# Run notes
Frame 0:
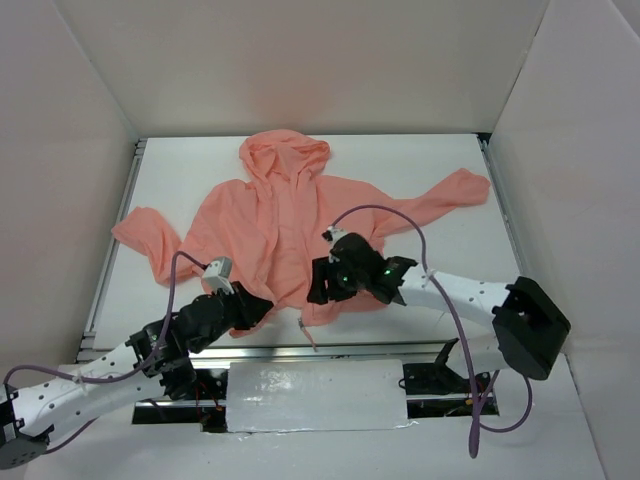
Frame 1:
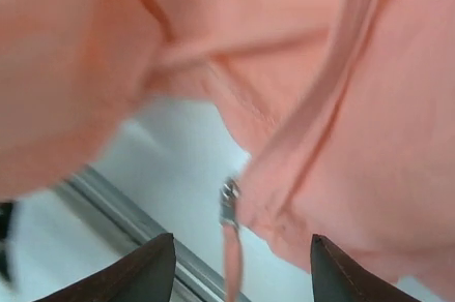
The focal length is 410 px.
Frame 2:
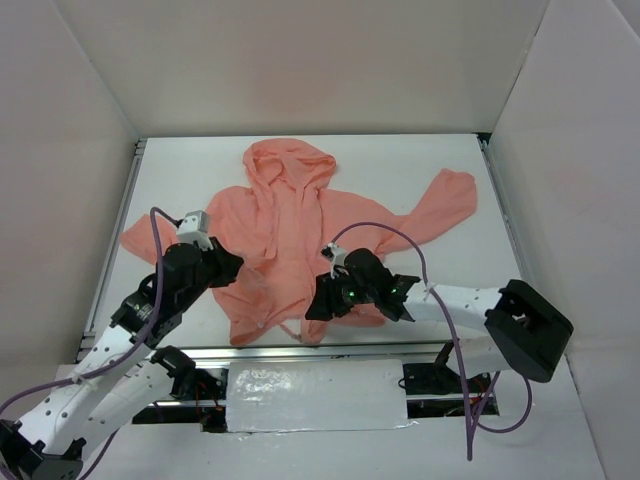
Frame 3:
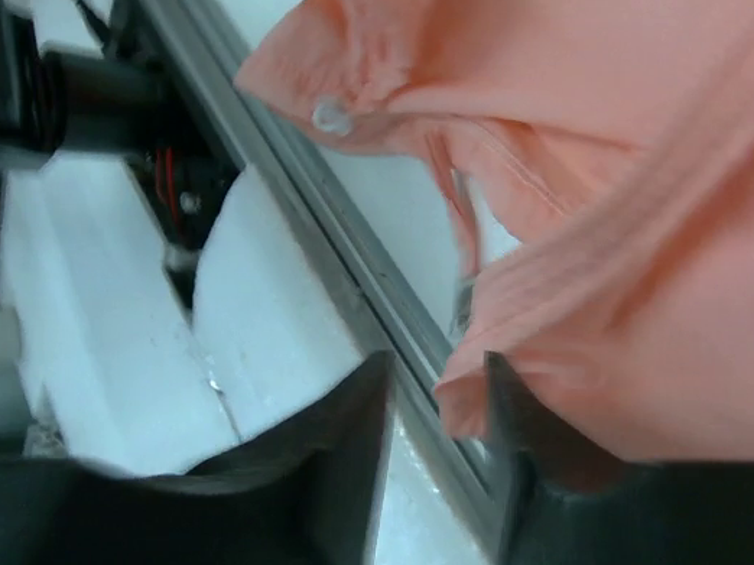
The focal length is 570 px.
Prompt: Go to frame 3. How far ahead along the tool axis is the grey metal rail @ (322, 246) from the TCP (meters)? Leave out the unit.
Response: 0.117

